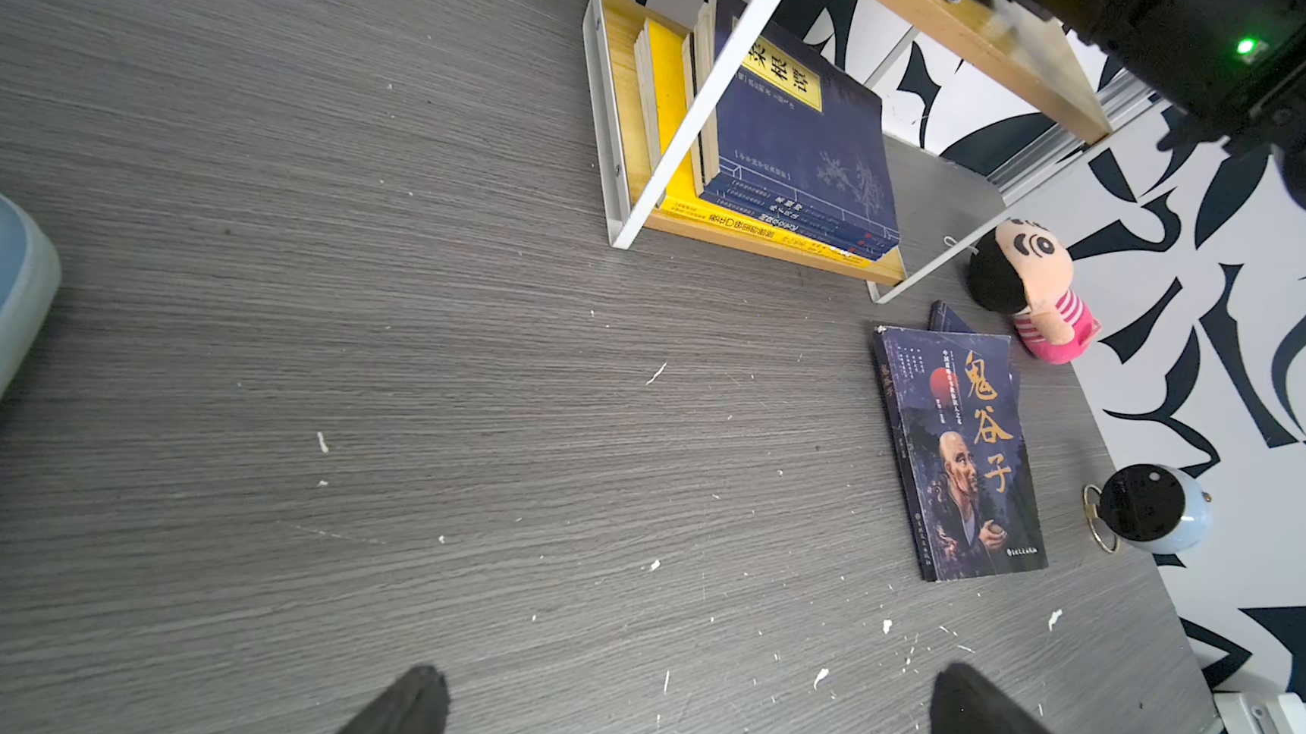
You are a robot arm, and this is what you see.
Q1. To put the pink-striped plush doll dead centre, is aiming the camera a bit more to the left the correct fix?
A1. No

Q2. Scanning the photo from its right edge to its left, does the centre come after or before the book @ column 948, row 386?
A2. After

